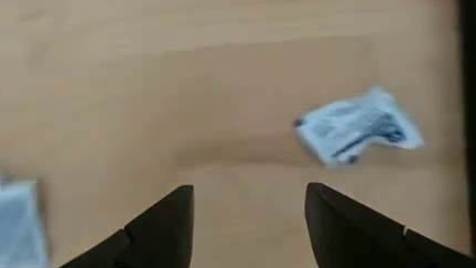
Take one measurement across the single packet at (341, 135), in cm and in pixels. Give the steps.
Actual size ≈ 5.6 cm
Endpoints: (306, 148), (405, 114)
Apparent size = √((405 − 306)² + (148 − 114)²) = 105 px
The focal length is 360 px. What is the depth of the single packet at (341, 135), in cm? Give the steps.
Distance from the camera = focal length × actual size / apparent size = 360 × 5.6 / 105 = 19.2 cm
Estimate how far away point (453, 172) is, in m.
0.19
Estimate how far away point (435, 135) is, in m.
0.19
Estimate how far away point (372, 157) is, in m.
0.19
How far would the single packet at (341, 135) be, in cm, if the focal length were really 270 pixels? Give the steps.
Distance from the camera = focal length × actual size / apparent size = 270 × 5.6 / 105 = 14.4 cm
